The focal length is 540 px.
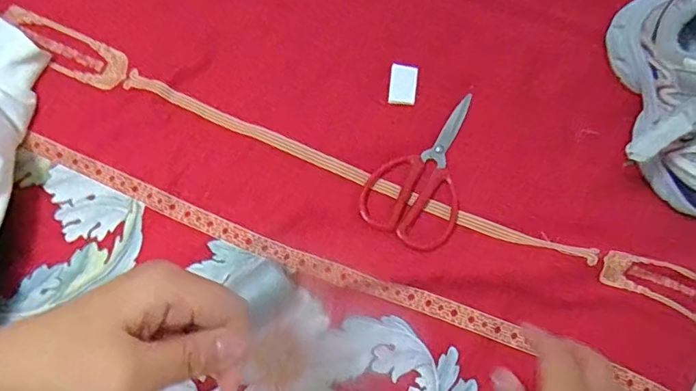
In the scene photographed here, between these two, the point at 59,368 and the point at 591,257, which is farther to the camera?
the point at 591,257

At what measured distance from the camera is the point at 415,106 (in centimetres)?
48.1

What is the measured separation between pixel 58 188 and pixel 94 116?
69 millimetres

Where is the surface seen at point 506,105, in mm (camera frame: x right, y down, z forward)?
(140, -79, 479)

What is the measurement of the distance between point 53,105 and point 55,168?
0.058 metres

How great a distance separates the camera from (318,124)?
478 mm

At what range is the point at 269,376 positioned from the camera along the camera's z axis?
0.431 meters

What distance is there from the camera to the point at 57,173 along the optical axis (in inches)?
18.48

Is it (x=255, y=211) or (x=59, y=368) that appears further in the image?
(x=255, y=211)

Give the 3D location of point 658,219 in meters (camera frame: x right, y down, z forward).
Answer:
(0.258, 0.020, 0.451)

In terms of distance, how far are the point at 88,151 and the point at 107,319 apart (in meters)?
0.270

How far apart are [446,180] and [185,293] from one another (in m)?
0.267

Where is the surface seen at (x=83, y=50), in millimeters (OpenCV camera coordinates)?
(-244, -134, 502)

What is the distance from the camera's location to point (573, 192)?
0.474 meters

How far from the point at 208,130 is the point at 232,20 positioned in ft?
0.393

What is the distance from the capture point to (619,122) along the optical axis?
0.466 m

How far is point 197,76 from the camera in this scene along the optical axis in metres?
0.499

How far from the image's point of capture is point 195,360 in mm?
255

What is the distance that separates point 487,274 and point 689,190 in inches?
6.79

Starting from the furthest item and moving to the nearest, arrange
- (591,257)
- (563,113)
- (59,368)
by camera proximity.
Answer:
(563,113), (591,257), (59,368)

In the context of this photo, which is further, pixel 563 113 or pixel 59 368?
pixel 563 113

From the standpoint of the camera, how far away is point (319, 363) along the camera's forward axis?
1.417 ft

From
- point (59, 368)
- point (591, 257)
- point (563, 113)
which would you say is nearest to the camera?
point (59, 368)
